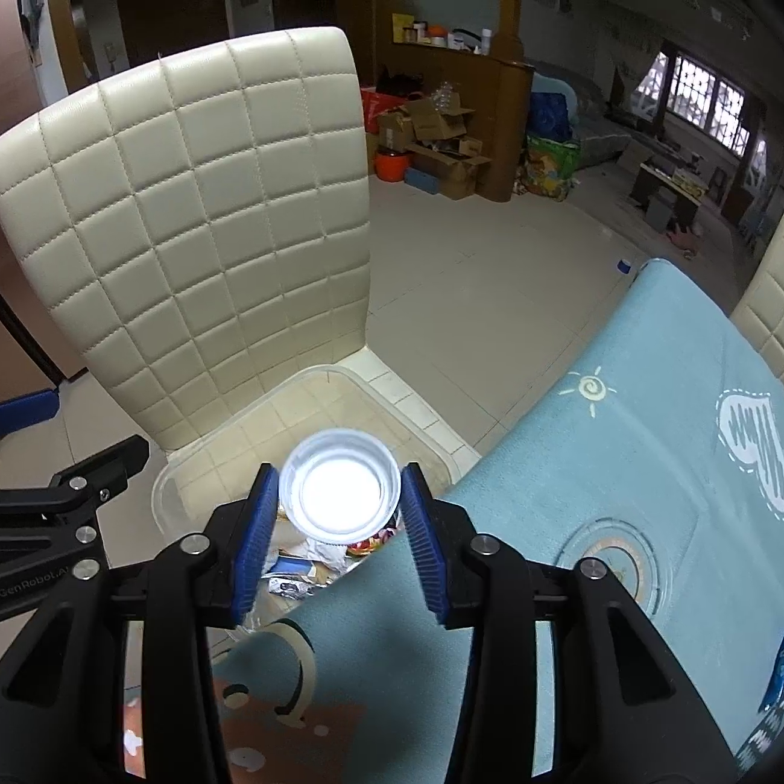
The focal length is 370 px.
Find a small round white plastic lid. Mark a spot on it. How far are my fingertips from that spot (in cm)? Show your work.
Where the fingertips would meet: at (340, 489), depth ~ 12.9 cm
Small round white plastic lid: at (339, 485), depth ~ 12.5 cm
Ahead = object depth - fingertip depth = 12.5 - 12.9 = -0.4 cm
Right of the fingertips ~ 0.0 cm
Down from the fingertips ~ -0.3 cm
Distance = sqrt(ahead**2 + right**2 + down**2) = sqrt((-0.4)**2 + 0.0**2 + (-0.3)**2) = 0.5 cm
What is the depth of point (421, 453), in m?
0.374
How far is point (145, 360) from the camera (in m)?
0.394
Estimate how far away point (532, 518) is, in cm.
17.6
